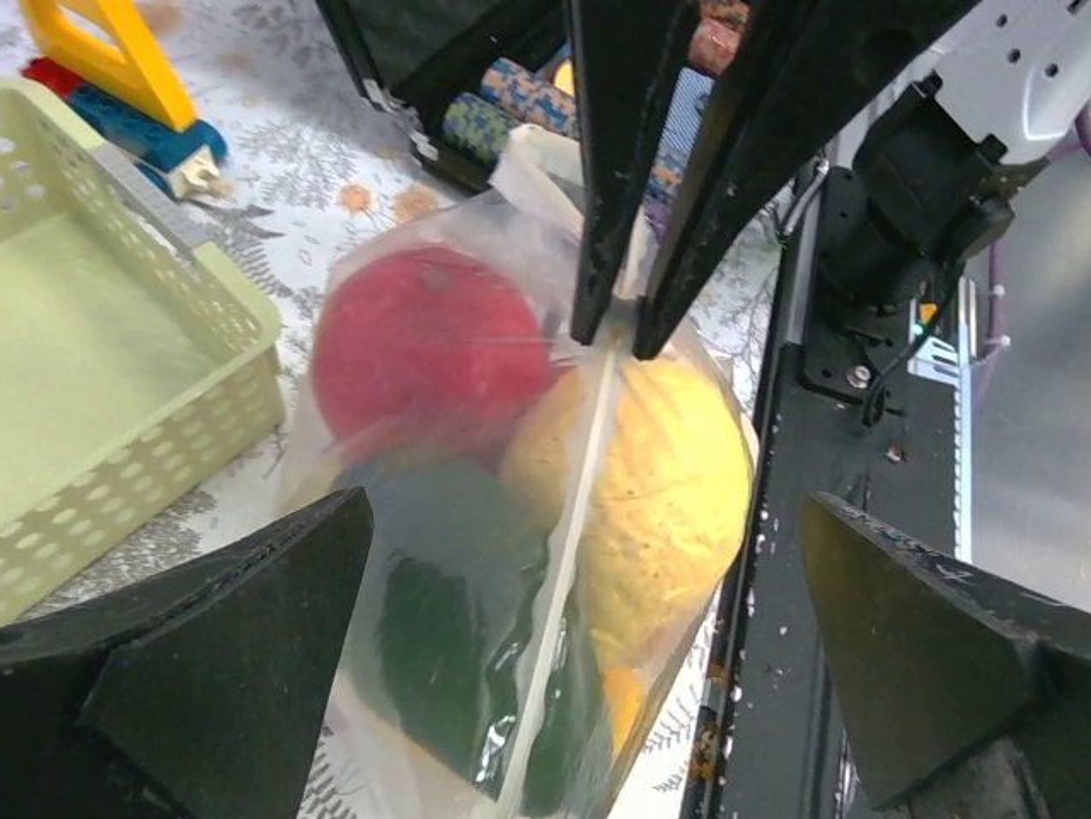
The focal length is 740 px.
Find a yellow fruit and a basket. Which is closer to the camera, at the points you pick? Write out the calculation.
Yellow fruit: at (670, 490), depth ≈ 17.9 cm
Basket: at (74, 391), depth ≈ 37.8 cm
Depths: 17.9 < 37.8
Closer: yellow fruit
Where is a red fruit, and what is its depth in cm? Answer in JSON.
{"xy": [430, 350], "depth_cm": 18.5}
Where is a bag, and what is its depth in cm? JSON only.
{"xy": [544, 453], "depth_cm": 16.7}
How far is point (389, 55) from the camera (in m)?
0.443
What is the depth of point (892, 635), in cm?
10.6
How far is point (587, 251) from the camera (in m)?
0.134
